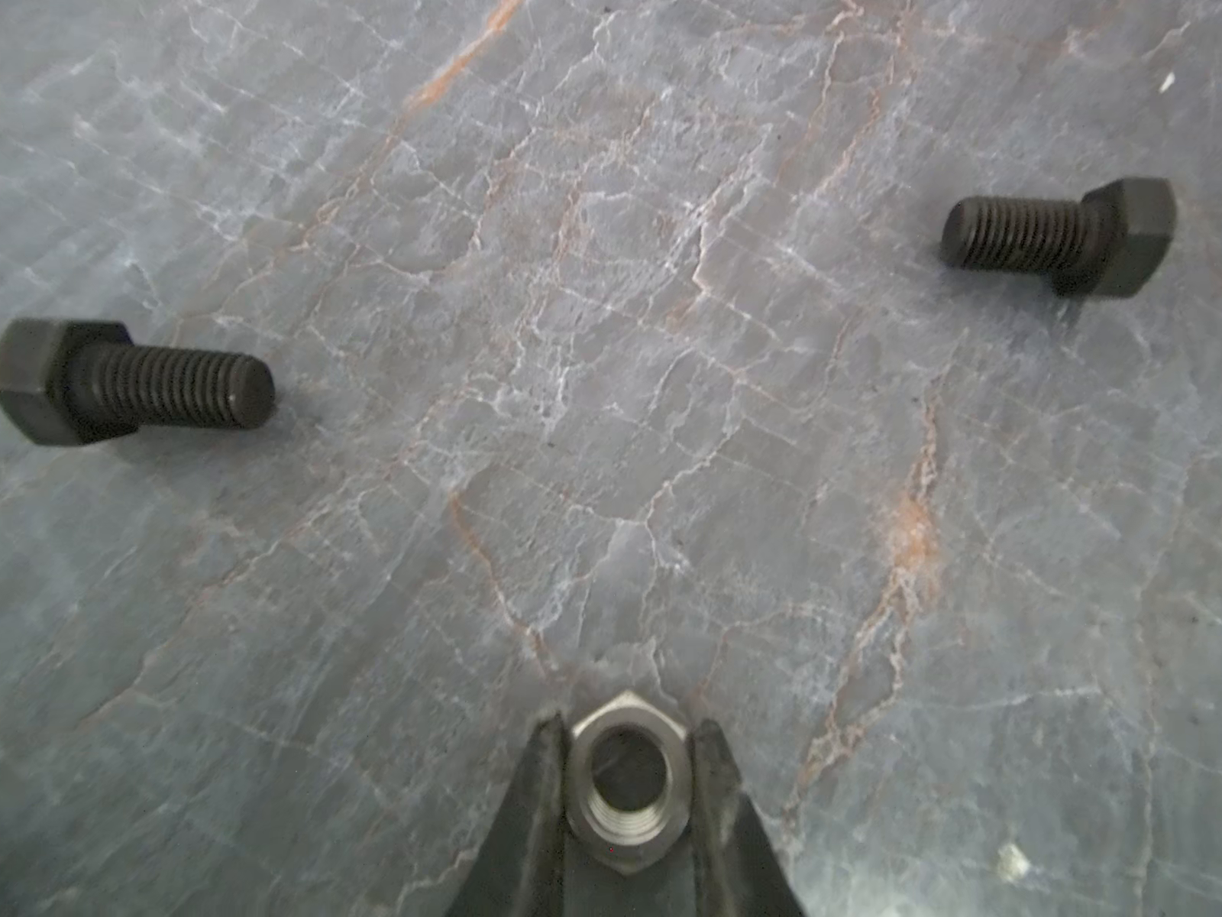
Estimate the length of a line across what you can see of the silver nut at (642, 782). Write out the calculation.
Actual span: about 1.8 cm
Edge pixels: (567, 782), (691, 782)
Apparent span = 691 - 567 = 124 px
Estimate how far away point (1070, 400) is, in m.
0.123
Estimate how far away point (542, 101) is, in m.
0.145
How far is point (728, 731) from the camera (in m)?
0.102
